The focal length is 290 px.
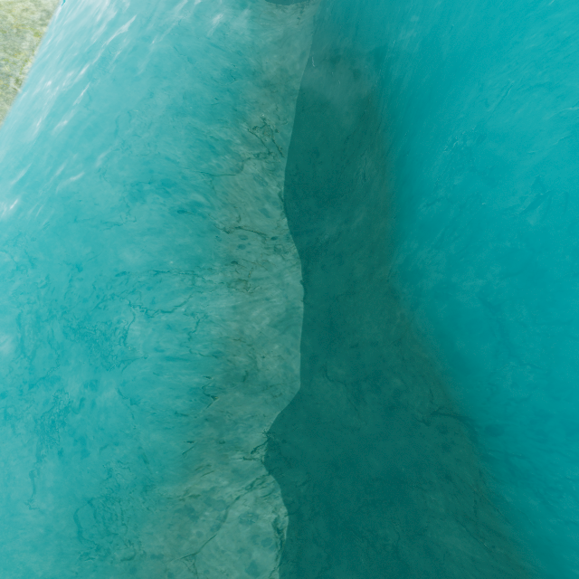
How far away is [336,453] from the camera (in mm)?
9531

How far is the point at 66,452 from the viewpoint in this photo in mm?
7000

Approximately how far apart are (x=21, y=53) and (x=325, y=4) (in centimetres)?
998

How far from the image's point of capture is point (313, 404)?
9.06m

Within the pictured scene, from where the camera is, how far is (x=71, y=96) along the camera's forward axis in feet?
29.3

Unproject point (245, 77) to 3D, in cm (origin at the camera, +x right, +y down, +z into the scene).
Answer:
(-162, -782, 1067)

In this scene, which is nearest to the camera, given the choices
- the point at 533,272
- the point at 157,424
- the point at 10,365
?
the point at 533,272

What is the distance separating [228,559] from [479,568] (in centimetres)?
604

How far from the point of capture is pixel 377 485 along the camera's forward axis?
890cm

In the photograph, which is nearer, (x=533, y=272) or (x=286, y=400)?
(x=533, y=272)

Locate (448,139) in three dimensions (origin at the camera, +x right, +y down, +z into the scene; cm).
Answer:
(269, -253, 490)

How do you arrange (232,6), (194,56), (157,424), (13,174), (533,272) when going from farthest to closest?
(232,6) > (194,56) > (13,174) > (157,424) > (533,272)

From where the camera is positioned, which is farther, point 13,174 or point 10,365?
point 13,174

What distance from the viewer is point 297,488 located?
9.24 metres

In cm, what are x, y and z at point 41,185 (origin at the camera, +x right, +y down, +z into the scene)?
(-724, -302, 844)

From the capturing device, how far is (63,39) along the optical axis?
927 centimetres

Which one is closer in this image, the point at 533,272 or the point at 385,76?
the point at 533,272

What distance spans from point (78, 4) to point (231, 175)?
7.41 meters

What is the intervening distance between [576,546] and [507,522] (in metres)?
1.20

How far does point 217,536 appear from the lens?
775 cm

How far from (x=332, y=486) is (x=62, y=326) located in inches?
371

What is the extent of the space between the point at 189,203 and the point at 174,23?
21.5 feet

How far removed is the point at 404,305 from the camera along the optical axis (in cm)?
639
